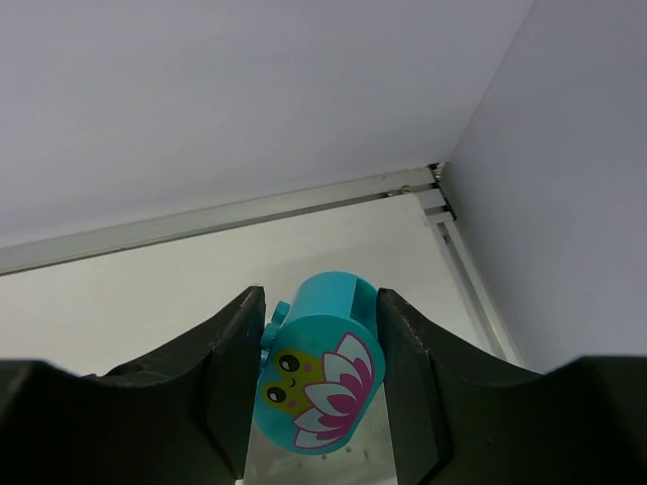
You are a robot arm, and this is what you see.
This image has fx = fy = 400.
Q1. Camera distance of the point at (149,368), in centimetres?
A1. About 7.6 cm.

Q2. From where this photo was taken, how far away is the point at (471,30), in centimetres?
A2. About 28.8 cm.

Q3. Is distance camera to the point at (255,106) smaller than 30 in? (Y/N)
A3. Y.

